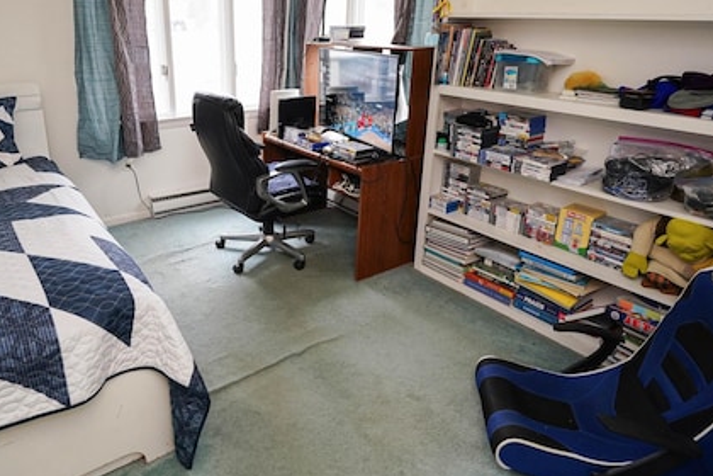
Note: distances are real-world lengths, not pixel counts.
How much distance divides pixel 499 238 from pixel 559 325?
714 mm

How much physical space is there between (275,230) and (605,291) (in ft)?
6.39

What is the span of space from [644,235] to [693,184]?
0.26m

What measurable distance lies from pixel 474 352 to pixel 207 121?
5.74 feet

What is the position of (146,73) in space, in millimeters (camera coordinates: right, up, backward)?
(-1434, 1118, -3164)

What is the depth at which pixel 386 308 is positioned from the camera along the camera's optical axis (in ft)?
8.73

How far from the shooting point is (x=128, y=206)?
346 centimetres

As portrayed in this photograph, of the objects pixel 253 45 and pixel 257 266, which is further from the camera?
pixel 253 45

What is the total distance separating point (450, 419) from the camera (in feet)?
6.56

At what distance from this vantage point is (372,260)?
292 centimetres

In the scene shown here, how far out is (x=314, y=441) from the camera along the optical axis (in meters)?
1.83

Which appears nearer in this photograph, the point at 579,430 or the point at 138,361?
the point at 138,361

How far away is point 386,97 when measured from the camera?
2777 mm

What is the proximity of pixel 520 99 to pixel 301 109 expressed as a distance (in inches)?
58.9

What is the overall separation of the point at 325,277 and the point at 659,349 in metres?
1.59

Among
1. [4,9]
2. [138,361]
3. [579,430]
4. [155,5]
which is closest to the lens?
[138,361]

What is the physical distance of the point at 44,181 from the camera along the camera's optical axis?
7.48 ft

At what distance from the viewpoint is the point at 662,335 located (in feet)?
6.09

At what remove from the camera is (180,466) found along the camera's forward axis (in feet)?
5.47

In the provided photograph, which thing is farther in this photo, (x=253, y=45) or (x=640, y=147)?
(x=253, y=45)

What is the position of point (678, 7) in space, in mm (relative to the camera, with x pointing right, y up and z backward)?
(1250, 917, -2088)

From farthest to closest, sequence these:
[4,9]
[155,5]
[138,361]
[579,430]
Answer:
[155,5], [4,9], [579,430], [138,361]

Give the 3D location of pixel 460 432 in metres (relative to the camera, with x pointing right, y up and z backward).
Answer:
(0.36, -0.69, -1.94)
